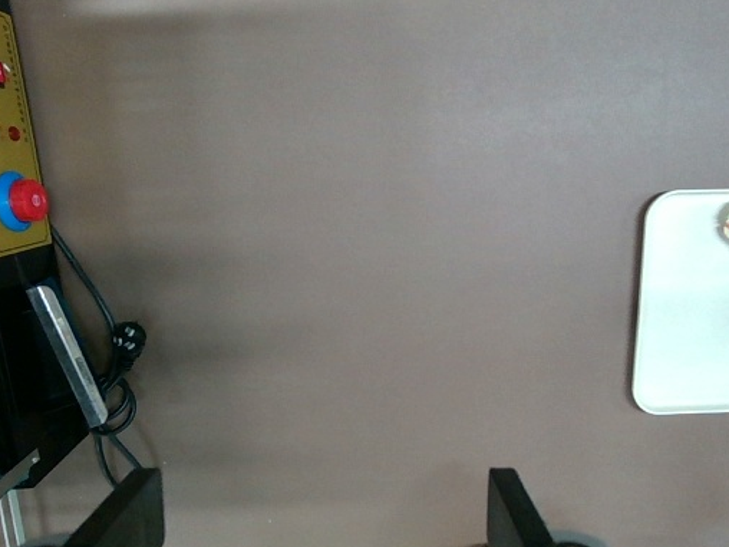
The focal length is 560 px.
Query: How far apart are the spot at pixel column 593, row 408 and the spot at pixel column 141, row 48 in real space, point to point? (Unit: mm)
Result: 629 millimeters
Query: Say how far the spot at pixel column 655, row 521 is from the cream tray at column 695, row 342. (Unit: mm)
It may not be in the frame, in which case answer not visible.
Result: 233 millimeters
